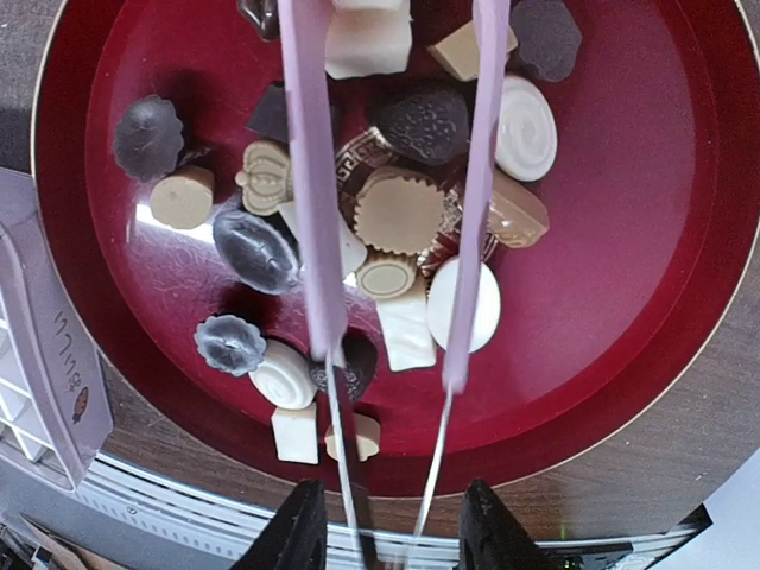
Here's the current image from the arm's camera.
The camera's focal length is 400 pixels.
Operator: Say the move that gets the fingers lined up with the chocolate seen at (x=149, y=143).
Robot: left: 0.081 m and up: 0.084 m
Operator: How far left or right of the fingertips is the red plate seen at (x=621, y=293)?
Robot: right: 0.107 m
Operator: If we only count the gripper's forward direction, how far is the red plate seen at (x=621, y=293) from the fingertips?
Robot: 0.086 m
Operator: In this picture, how far from the camera is the chocolate seen at (x=149, y=143)?
Robot: 0.114 m
